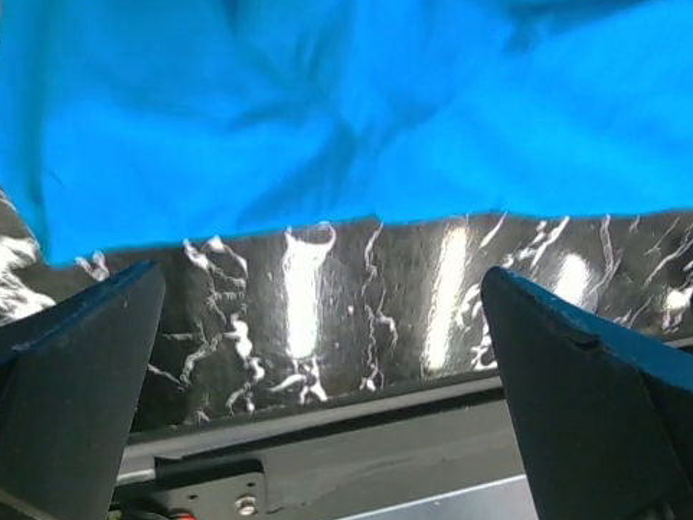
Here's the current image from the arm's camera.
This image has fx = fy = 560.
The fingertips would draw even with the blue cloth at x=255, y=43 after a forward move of 103 millimetres.
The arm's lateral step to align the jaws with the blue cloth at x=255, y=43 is 27 millimetres to the left.
